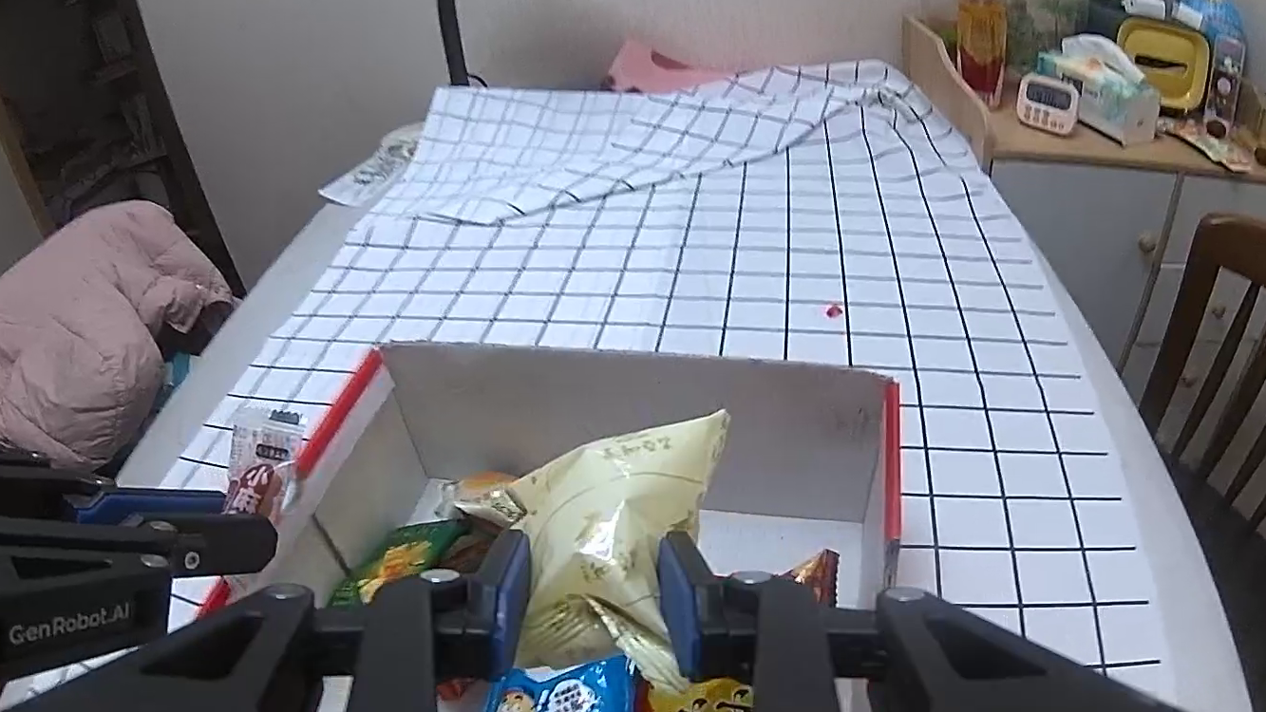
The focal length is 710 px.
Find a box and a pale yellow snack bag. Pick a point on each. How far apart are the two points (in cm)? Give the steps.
Box: at (808, 473), depth: about 36.3 cm
Pale yellow snack bag: at (602, 507), depth: about 14.0 cm
Difference in the image plane: about 11.4 cm
Depth difference = 36.3 - 14.0 = 22.3 cm
Straight-line distance = sqrt(difference in the image plane^2 + depth difference^2) = sqrt(11.4^2 + 22.3^2) = 25.0 cm
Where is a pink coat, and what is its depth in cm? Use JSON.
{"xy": [53, 362], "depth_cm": 81.4}
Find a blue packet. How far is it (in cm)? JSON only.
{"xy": [581, 704], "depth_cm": 27.4}
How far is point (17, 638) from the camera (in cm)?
9.0
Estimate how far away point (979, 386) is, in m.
0.443
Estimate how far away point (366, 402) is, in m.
0.371
